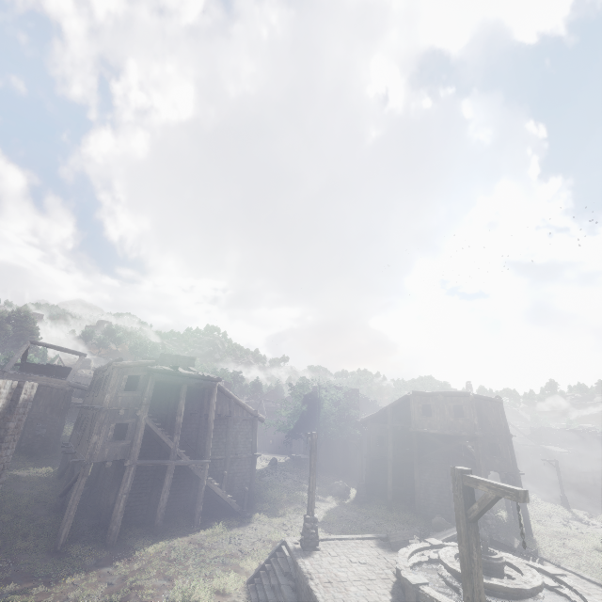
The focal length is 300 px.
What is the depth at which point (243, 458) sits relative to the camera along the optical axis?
24.4m

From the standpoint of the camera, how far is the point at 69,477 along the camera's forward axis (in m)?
19.3

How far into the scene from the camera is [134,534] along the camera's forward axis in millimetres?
17531

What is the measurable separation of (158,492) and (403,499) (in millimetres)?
21826

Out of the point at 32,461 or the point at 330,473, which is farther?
the point at 330,473

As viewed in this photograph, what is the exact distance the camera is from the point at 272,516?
72.0 feet

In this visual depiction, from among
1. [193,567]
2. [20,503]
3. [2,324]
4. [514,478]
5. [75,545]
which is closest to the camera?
[193,567]

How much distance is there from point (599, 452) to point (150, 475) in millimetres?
75078

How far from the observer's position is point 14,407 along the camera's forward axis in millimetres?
15578

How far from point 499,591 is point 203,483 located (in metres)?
16.8

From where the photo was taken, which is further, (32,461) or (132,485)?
(32,461)

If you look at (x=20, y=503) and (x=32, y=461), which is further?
(x=32, y=461)

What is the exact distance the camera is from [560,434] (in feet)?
195

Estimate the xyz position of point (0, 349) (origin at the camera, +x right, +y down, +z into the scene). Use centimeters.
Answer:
(-7669, 1236, 7681)

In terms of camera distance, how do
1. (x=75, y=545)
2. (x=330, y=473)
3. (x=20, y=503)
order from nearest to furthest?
1. (x=75, y=545)
2. (x=20, y=503)
3. (x=330, y=473)

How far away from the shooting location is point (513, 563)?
10844 millimetres

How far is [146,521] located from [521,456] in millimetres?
54462

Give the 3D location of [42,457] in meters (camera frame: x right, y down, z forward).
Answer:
(-21.39, 12.98, 24.94)

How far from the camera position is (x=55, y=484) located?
21.4m

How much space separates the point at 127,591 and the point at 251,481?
1241 centimetres

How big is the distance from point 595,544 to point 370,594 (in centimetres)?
2070

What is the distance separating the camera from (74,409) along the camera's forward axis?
1692 inches

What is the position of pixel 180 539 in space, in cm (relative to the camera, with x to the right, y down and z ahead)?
(-691, 1364, 1722)
